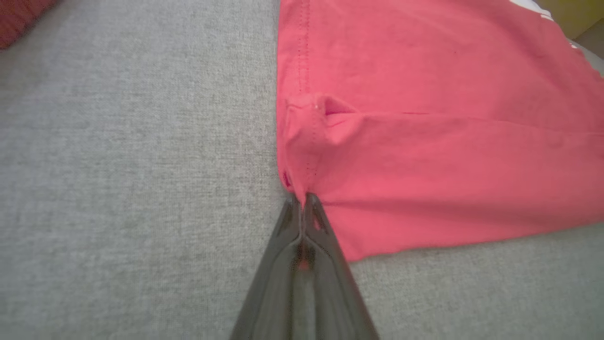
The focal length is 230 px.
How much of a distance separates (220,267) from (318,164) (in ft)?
0.187

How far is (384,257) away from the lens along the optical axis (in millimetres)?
104

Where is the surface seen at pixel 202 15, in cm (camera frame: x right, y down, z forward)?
(-5.7, -9.5, 12.8)

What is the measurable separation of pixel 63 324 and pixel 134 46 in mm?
120

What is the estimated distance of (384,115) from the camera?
0.114 m

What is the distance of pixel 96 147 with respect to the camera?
0.289ft

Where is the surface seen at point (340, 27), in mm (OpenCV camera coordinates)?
(24, -95, 141)

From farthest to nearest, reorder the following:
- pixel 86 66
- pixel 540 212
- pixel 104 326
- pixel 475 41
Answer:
pixel 475 41, pixel 540 212, pixel 86 66, pixel 104 326

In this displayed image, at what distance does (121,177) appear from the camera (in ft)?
0.285

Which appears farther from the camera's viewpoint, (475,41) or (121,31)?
(475,41)

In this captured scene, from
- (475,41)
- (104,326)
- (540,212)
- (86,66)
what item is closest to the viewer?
(104,326)

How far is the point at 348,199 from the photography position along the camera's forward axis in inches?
4.08

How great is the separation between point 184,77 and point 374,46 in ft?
0.375

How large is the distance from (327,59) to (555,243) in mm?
182

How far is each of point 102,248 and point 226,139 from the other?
61 millimetres

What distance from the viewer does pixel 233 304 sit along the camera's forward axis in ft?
0.273

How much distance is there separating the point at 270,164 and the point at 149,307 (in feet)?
0.226

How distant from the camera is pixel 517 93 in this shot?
0.162 meters

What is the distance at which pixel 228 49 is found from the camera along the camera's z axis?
12.2cm

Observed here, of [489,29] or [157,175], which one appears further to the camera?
[489,29]

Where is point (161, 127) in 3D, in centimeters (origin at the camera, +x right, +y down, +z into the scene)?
(-6.0, -2.3, 9.7)

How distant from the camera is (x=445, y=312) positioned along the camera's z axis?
0.104 metres
